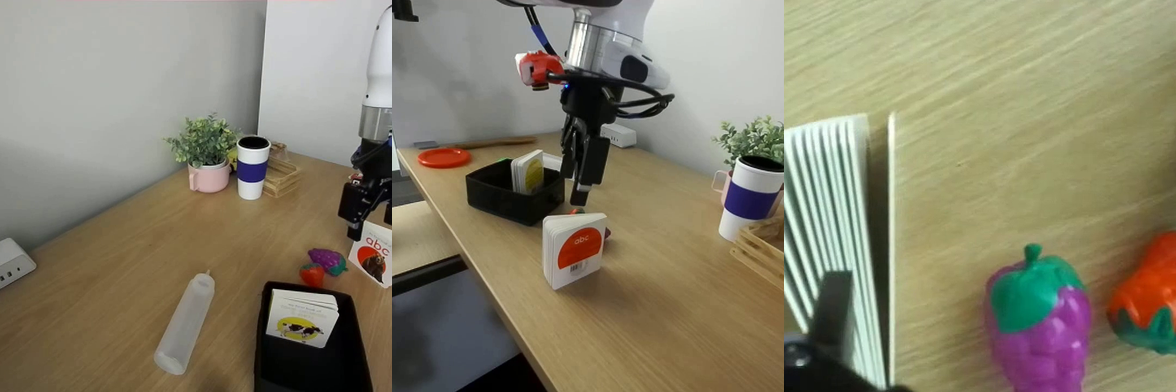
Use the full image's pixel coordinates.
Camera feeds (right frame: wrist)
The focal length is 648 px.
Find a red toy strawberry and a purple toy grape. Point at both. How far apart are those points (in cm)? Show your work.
Red toy strawberry: pixel (1164, 288), depth ≈ 25.7 cm
Purple toy grape: pixel (1042, 346), depth ≈ 25.0 cm
Gap across the image ≈ 5.5 cm
Depth gap = 25.7 − 25.0 = 0.7 cm
Distance = √(gap across the image² + depth gap²) = √(5.5² + 0.7²) = 5.5 cm
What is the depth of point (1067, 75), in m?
0.276
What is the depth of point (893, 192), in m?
0.283
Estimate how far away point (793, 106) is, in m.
0.275
